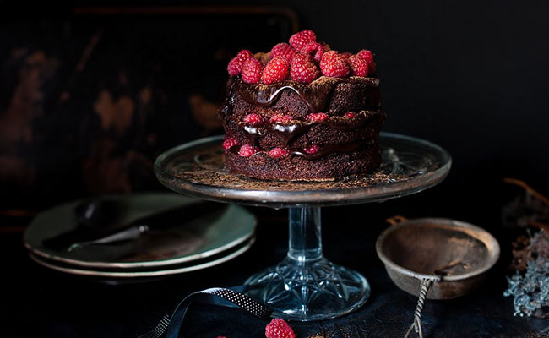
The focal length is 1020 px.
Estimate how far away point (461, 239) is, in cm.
99.1
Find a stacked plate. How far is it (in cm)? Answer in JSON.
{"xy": [146, 248], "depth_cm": 105.0}
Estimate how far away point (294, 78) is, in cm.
88.2
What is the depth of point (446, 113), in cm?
113.4
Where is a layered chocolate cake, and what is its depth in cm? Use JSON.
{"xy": [302, 113], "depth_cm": 89.0}
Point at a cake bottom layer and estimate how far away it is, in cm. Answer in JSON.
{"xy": [306, 166], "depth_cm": 90.2}
